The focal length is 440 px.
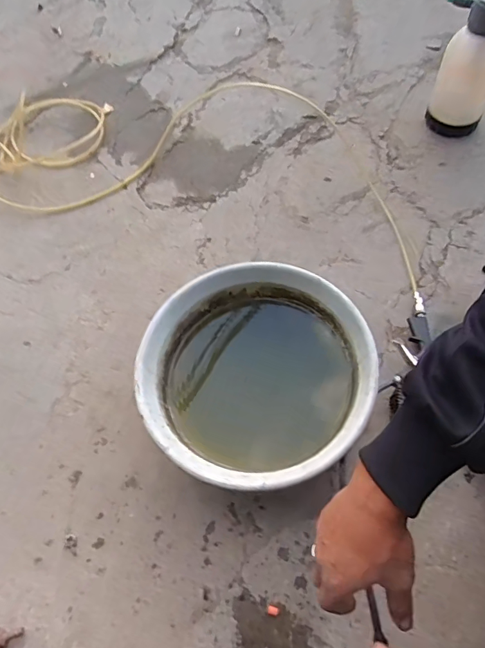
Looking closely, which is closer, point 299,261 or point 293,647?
point 293,647

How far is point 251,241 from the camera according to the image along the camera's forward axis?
0.97 m

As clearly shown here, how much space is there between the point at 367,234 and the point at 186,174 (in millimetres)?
443

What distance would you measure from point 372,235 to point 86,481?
74.0cm

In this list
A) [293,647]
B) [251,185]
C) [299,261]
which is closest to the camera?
[293,647]

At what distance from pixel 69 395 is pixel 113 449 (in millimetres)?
140

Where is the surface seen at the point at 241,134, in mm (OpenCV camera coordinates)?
(0, -469, 1106)

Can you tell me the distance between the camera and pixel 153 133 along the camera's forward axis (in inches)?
45.98

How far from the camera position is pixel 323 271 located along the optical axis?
2.975 feet

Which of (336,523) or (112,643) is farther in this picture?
(112,643)

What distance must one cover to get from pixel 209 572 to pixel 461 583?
1.256 feet

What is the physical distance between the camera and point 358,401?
68.7cm

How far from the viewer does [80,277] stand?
96.6cm

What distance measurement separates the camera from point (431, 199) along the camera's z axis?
968 millimetres

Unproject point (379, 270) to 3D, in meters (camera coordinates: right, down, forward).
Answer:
(0.285, -0.110, 0.899)

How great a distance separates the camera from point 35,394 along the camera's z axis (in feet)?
2.77

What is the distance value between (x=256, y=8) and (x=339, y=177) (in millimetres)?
697

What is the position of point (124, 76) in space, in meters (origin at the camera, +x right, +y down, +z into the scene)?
(-0.315, -0.664, 1.222)

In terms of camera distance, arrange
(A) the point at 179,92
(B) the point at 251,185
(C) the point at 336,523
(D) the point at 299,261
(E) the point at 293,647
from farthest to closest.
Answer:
(A) the point at 179,92, (B) the point at 251,185, (D) the point at 299,261, (E) the point at 293,647, (C) the point at 336,523

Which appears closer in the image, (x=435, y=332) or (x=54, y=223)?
(x=435, y=332)

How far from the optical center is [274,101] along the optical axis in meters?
1.16

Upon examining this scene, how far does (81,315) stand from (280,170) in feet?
1.84

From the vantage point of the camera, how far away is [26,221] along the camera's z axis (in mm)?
1041
